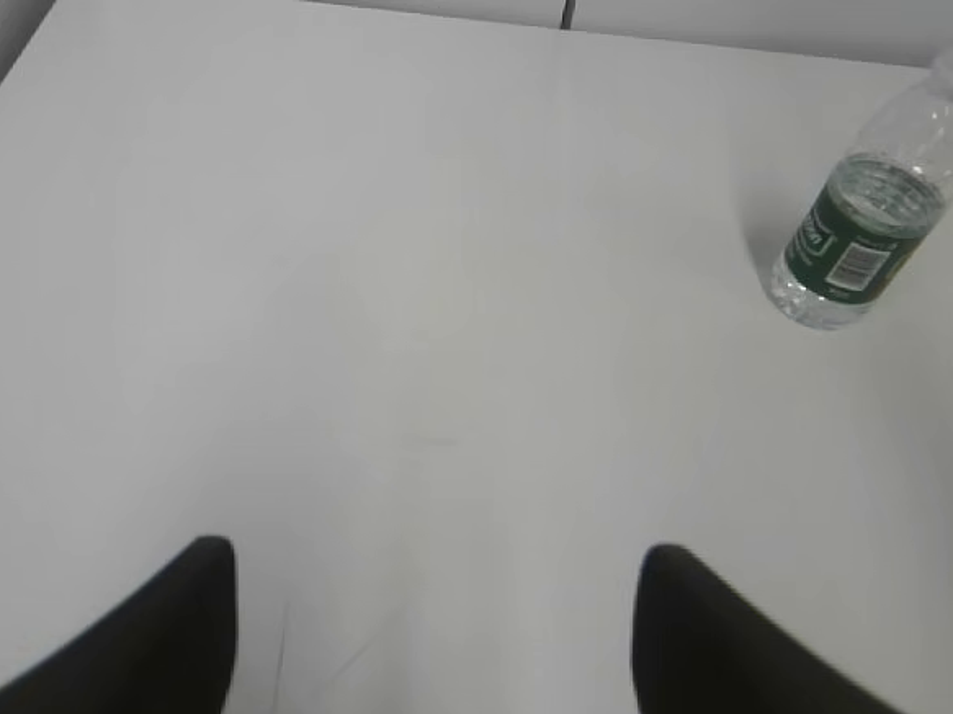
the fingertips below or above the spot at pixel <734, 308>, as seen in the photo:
below
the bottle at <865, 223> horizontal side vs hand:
right
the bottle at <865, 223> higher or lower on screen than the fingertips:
higher
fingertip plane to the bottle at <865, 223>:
31.5 cm
